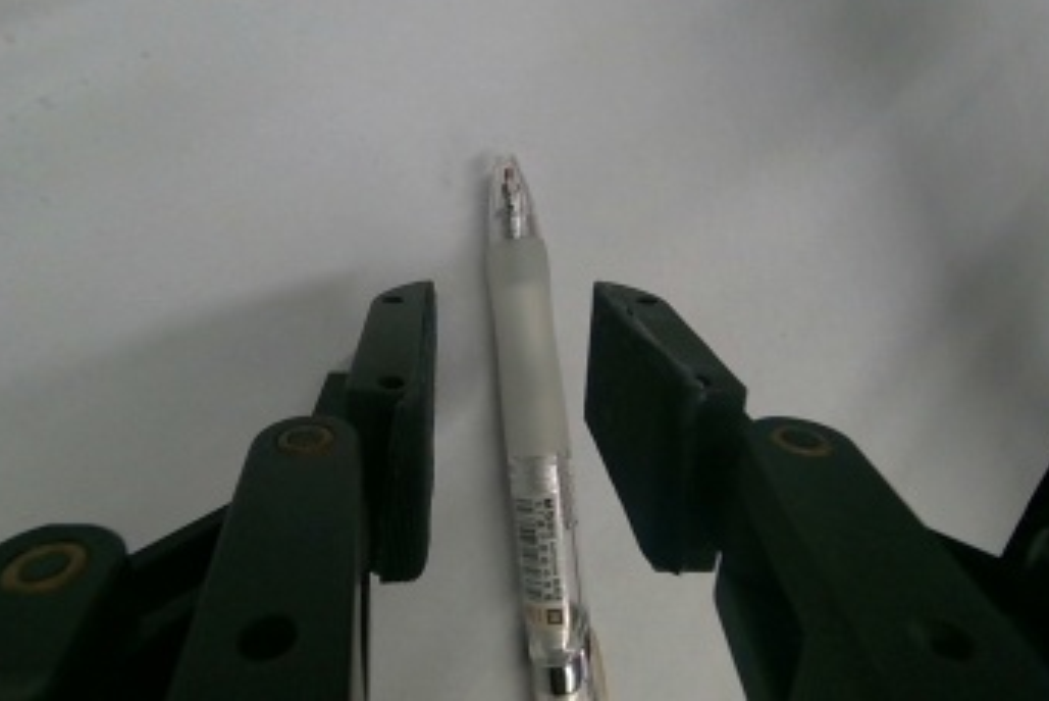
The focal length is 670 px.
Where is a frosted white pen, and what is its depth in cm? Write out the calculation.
Pixel: (533, 411)
Edge pixels: (505, 432), (568, 425)
Apparent size = sqrt((568 - 505)^2 + (432 - 425)^2) = 63 px
Real size: about 1.2 cm
Depth = focal length * real size / apparent size = 670 * 1.2 / 63 = 12.8 cm
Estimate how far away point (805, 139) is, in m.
0.181
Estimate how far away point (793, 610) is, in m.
0.060
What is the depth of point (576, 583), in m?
0.123
